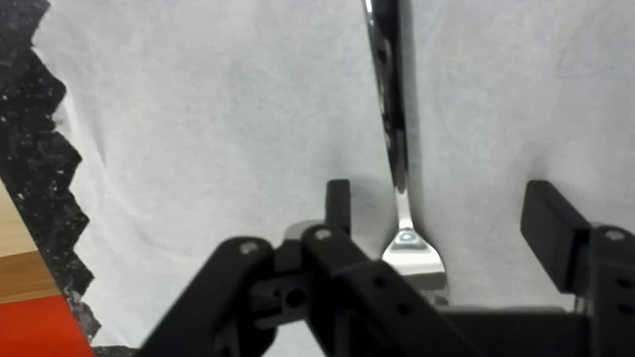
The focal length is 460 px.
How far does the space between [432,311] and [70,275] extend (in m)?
0.172

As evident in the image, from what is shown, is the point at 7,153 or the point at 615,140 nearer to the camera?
the point at 615,140

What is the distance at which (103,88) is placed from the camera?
164mm

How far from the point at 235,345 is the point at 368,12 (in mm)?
101

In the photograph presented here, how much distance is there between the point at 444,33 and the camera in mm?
141

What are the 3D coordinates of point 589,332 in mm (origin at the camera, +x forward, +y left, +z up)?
(83, -50, -28)

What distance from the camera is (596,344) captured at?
7.4cm

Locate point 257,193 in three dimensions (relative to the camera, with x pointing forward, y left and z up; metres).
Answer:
(0.174, 0.022, -0.005)

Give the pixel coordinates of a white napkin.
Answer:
[231, 90]

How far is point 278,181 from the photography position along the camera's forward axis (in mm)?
171

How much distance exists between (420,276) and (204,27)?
116mm

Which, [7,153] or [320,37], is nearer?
[320,37]

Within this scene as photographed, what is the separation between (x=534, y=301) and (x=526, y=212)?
4.2 cm

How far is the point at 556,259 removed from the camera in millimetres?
134

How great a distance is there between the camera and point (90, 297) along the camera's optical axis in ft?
0.673

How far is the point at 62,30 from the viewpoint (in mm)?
154

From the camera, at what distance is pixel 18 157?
18.4 cm

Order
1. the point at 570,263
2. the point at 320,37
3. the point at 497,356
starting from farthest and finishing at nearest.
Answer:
the point at 320,37 → the point at 570,263 → the point at 497,356
